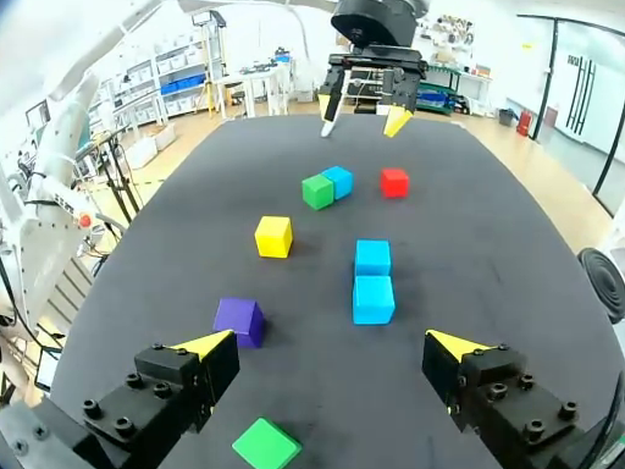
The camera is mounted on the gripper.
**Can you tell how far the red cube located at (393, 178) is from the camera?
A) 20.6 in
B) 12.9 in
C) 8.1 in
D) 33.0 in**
B

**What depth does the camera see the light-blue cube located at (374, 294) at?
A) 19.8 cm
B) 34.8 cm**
A

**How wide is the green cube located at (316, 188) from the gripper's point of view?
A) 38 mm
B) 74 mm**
A

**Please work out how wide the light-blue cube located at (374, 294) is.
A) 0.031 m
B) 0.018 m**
A

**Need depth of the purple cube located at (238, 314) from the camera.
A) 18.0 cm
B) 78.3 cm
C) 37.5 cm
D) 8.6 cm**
A

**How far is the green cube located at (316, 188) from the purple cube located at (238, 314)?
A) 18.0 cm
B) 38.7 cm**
A

